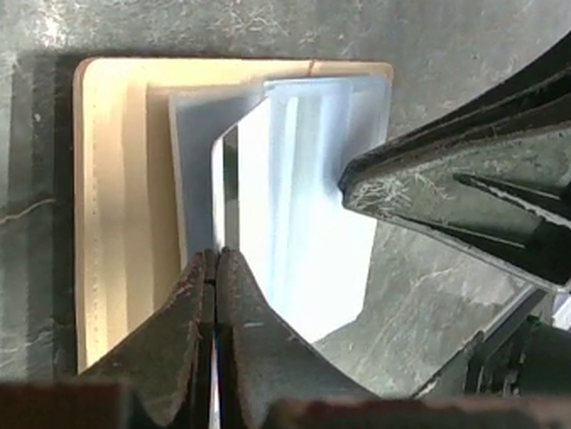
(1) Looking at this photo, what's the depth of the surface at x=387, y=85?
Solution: Depth: 0.250 metres.
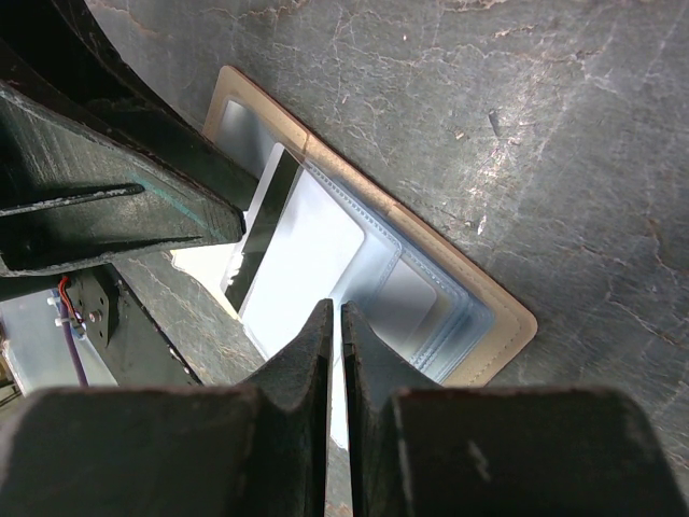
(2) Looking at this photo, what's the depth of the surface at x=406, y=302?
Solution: Depth: 0.140 metres.
